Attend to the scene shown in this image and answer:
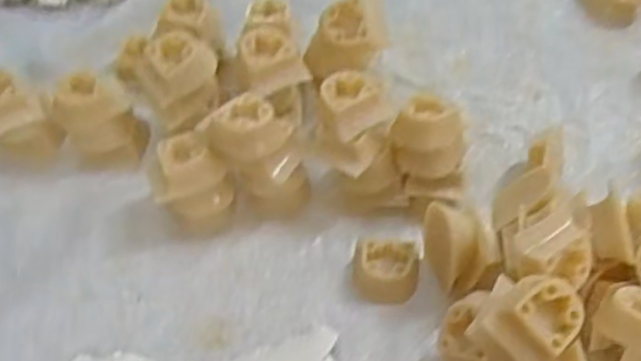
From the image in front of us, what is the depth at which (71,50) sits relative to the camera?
0.553 metres

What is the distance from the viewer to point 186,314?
0.410m

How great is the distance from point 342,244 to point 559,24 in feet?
0.866

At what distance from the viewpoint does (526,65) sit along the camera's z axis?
529 millimetres

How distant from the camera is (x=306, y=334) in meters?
0.397

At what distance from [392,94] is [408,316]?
18.3 centimetres

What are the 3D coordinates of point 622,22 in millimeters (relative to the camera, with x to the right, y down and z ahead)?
(241, -124, 560)

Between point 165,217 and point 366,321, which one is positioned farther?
point 165,217

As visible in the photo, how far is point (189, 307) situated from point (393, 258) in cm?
12.2

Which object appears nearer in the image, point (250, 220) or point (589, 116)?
point (250, 220)

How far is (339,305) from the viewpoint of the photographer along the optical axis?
408 millimetres

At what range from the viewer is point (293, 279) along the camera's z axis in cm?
42.4

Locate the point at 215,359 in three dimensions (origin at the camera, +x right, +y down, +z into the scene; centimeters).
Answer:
(-5.7, 10.0, 38.9)

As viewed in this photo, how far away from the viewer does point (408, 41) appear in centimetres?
55.1

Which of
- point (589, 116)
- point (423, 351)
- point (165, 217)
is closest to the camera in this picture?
point (423, 351)

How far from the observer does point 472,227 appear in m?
0.391

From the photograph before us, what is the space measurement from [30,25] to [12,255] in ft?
0.681

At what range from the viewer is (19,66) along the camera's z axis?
529mm

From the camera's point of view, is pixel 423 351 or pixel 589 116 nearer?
pixel 423 351

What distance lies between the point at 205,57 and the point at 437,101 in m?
0.148

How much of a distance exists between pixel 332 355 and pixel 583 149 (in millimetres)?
234

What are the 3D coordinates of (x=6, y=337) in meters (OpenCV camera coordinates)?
(-0.172, 0.088, 0.400)

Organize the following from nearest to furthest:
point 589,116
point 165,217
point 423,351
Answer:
point 423,351 < point 165,217 < point 589,116
